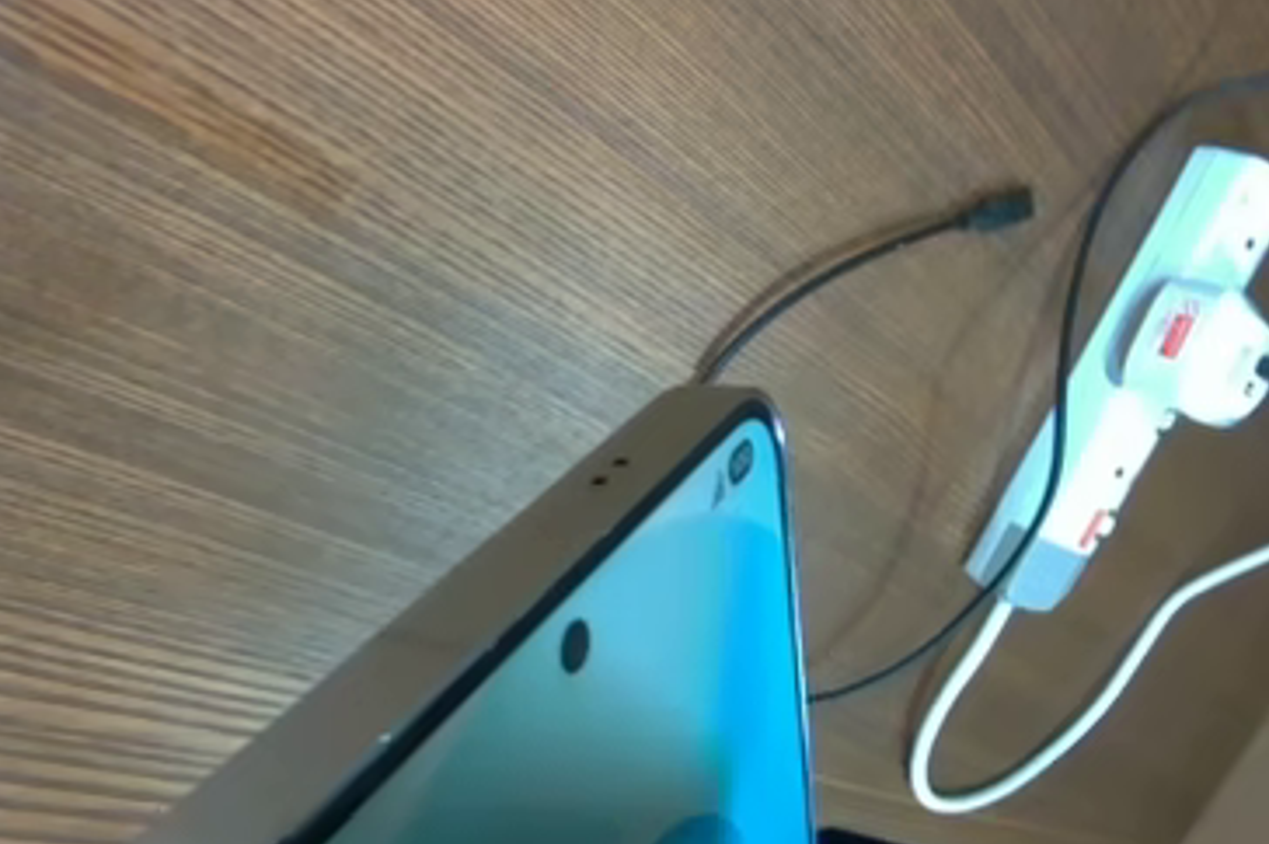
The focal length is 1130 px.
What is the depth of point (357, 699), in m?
0.079
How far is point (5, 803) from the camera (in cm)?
30.4
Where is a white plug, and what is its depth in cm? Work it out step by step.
Pixel: (1201, 343)
Edge pixels: (1183, 412), (1223, 290)
Apparent size = √((1223 − 1183)² + (412 − 290)²) = 128 px
Real size ≈ 4.8 cm
Depth = focal length × real size ÷ apparent size = 1130 × 4.8 ÷ 128 = 42.4 cm
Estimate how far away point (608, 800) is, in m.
0.101
